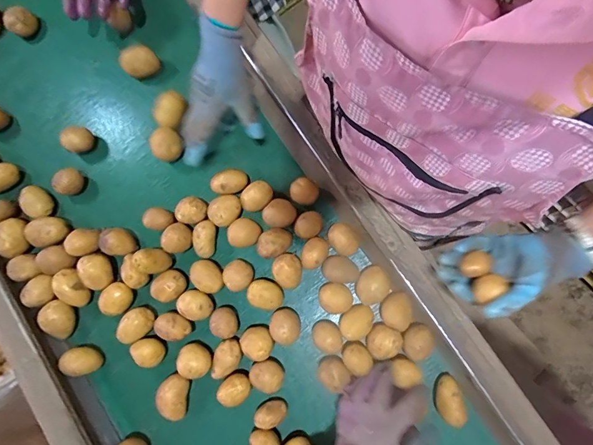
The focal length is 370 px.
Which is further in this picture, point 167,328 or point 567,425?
point 567,425

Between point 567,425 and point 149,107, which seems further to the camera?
point 567,425

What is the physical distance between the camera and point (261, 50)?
0.60m

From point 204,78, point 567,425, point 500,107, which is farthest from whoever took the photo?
point 567,425

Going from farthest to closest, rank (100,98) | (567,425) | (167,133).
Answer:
(567,425) → (100,98) → (167,133)

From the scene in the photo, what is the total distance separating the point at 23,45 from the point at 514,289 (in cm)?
88.1

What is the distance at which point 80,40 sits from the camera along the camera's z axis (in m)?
0.69

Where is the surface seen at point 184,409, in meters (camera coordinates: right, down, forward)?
(-0.165, 0.280, 0.571)

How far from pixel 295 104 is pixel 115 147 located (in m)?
0.33

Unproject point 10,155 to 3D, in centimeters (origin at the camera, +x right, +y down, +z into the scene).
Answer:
(-49.1, -11.5, 68.3)

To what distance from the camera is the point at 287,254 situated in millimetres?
566

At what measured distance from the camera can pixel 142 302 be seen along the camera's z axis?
0.61 metres

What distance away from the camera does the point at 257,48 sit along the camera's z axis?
0.60m

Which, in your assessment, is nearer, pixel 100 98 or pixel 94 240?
pixel 94 240

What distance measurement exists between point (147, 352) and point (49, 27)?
59.9cm

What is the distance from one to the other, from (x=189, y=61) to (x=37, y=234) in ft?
1.23

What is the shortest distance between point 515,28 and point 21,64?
0.80 m

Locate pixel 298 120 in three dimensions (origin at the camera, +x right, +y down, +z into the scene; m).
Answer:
(0.006, -0.164, 0.600)

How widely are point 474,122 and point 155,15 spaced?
0.64 meters

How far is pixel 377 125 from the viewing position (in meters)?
0.33

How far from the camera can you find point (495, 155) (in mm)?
265

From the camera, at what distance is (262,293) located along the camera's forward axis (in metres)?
0.56

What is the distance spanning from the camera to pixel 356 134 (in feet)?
1.19
